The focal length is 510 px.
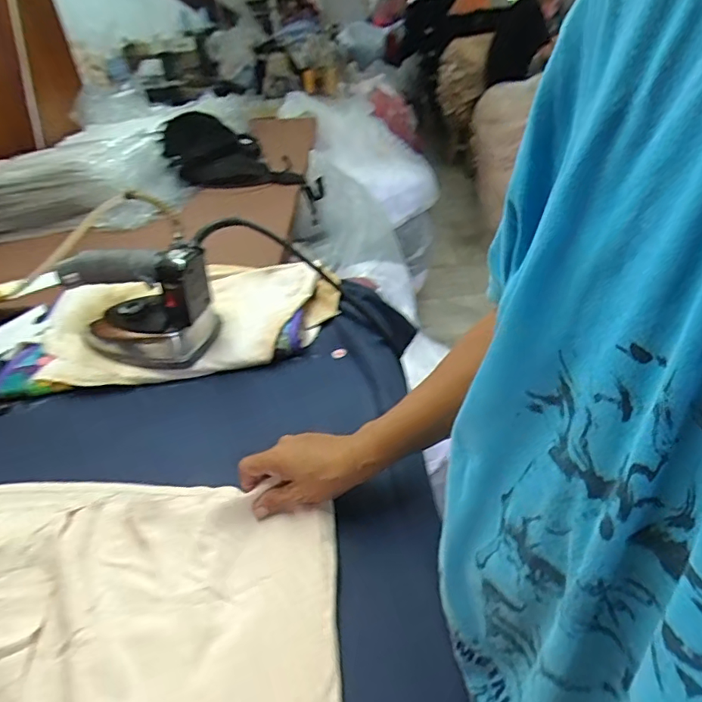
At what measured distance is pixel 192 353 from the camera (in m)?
0.648

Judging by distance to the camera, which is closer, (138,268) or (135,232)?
(138,268)

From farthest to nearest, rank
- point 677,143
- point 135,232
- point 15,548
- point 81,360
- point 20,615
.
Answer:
point 135,232 > point 81,360 > point 15,548 > point 20,615 > point 677,143

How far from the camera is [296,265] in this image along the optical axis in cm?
78.0

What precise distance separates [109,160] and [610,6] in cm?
104.9

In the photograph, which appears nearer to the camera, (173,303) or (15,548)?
(15,548)

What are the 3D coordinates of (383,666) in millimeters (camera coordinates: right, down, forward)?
(24, 235, 382)

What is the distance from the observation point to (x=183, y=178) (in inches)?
46.99

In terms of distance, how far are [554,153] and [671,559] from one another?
0.531 ft

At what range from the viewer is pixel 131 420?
25.11 inches

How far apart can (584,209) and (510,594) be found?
171 millimetres

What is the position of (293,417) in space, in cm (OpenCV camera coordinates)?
(-7.4, 8.5, 66.2)

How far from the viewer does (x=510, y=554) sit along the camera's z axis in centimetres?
23.1

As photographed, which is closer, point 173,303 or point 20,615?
point 20,615

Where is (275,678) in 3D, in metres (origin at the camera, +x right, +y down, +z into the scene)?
(-0.053, 0.231, 0.362)

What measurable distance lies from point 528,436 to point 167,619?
343 millimetres

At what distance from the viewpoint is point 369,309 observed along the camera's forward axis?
0.731 metres

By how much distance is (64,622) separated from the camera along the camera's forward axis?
1.369 feet

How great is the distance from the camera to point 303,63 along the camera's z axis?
2.465 metres

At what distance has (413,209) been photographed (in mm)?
1793

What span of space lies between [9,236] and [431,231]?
140.0cm

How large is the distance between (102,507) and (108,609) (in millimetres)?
110

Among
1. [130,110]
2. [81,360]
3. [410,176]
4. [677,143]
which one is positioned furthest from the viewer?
[410,176]
